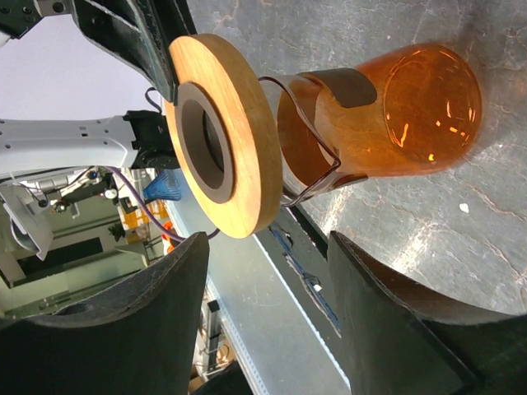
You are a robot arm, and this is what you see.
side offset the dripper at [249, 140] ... Left by 0.006 metres
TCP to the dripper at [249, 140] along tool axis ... 0.023 metres
